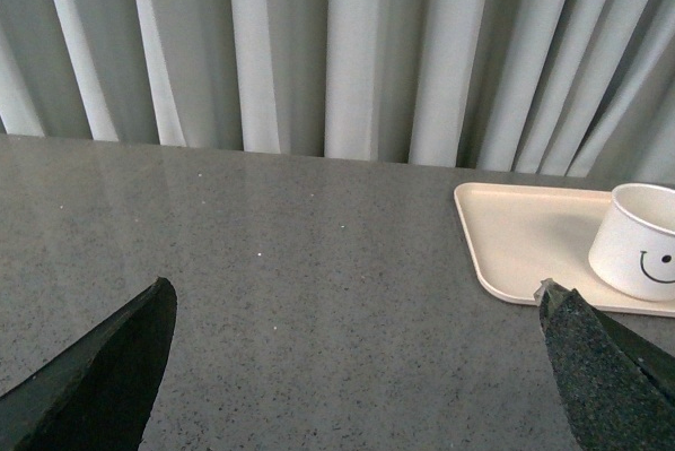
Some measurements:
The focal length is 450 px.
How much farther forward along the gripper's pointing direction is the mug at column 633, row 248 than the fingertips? That'd be 25.5cm.
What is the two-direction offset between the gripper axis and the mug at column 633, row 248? Move 28.6cm to the right and 17.3cm down.
